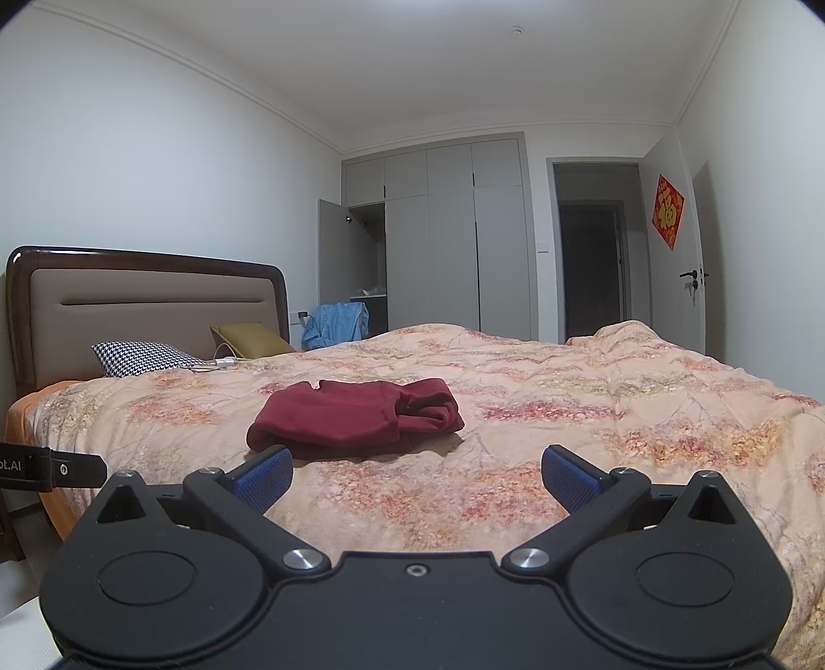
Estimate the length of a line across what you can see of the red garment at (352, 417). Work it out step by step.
True span ≈ 24.6 cm
Endpoints: (252, 423), (458, 412)
Span in pixels = √((458 - 252)² + (423 - 412)²) = 206 px
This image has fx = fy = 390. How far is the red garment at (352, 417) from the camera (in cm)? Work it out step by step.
Distance = focal length · true span / span in pixels = 390 · 24.6 / 206 = 46.6 cm
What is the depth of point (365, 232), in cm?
379.1
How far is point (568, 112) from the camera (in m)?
2.653
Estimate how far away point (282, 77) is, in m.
2.204
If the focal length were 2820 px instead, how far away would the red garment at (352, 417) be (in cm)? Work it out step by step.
Distance = focal length · true span / span in pixels = 2820 · 24.6 / 206 = 336.8 cm
